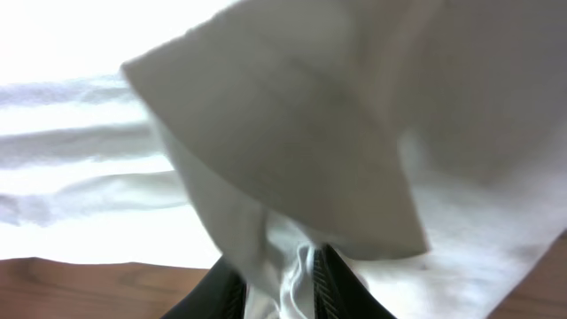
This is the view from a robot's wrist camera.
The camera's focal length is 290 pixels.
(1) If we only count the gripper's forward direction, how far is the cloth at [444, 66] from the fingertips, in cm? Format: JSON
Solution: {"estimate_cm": 3.0}
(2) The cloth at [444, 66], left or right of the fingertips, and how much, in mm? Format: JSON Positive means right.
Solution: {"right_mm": 55}
